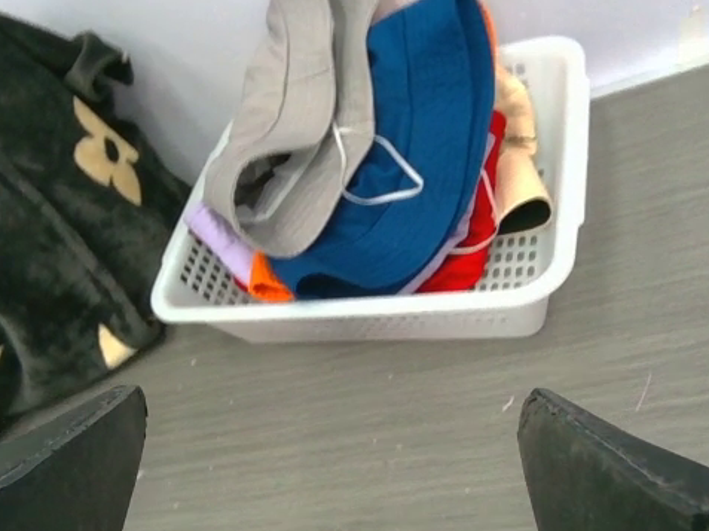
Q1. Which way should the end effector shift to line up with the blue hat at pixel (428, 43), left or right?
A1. Right.

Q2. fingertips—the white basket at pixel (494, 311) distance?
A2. 31.0 cm.

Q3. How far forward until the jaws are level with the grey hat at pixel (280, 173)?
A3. 35.5 cm.

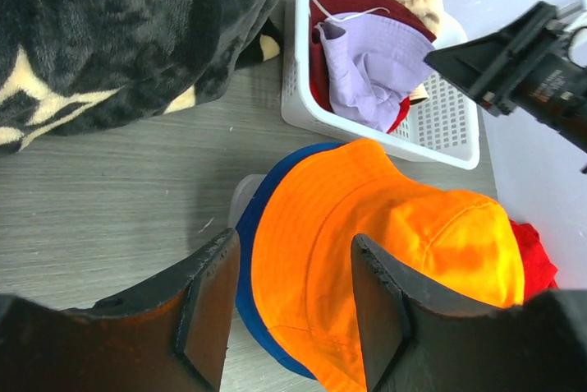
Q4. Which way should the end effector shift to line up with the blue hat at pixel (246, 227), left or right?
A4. Left.

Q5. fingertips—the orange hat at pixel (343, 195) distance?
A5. 13.2 cm.

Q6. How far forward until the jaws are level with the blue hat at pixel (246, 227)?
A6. 9.0 cm.

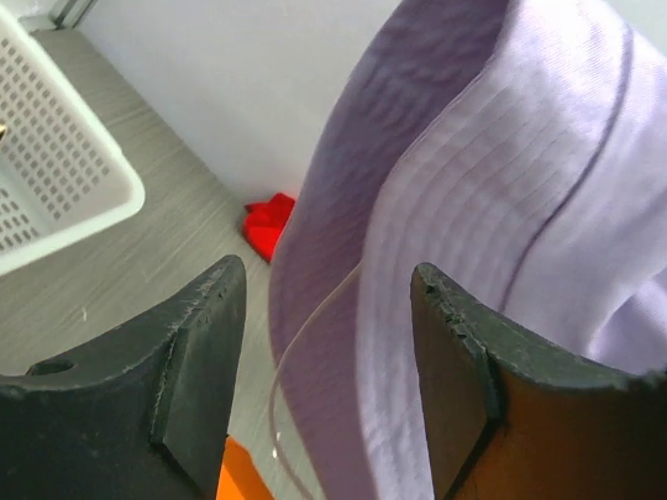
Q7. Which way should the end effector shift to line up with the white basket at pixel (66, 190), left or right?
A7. Left.

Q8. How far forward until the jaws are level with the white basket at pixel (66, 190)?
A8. 25.9 cm.

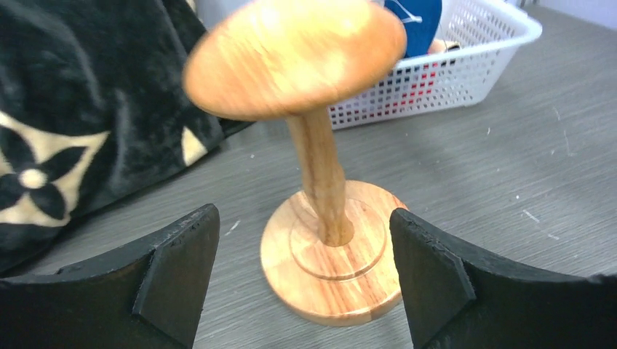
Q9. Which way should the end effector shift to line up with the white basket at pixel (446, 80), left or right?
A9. Right.

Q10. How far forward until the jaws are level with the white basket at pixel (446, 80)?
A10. 25.7 cm.

